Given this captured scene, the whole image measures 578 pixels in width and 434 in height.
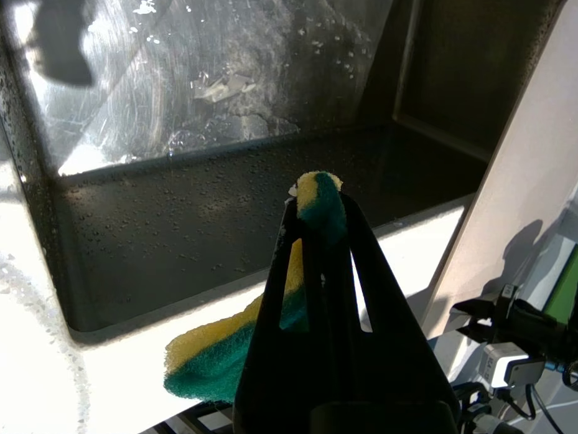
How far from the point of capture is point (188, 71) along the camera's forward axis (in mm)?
426

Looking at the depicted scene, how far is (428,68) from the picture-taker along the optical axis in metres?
0.564

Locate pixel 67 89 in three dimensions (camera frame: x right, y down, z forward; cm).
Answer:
(-20.1, -11.6, 36.6)

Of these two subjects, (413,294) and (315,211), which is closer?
(315,211)

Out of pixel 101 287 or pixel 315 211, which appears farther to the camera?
pixel 101 287

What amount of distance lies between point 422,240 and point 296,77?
0.252m

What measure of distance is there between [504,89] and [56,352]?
530 millimetres

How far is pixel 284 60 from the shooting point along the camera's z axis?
485mm

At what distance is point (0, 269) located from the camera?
0.639 feet

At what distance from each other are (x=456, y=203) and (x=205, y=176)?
0.268 meters

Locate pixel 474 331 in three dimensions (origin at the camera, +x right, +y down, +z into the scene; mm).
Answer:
(239, 147, 515)

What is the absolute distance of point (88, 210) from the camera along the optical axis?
36.6 centimetres

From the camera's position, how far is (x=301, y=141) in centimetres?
53.1

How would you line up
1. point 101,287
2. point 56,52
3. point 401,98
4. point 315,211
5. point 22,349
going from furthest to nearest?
1. point 401,98
2. point 56,52
3. point 101,287
4. point 22,349
5. point 315,211

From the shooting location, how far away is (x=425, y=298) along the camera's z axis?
1.531 ft

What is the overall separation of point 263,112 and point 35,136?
0.244m

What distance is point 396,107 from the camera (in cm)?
60.9
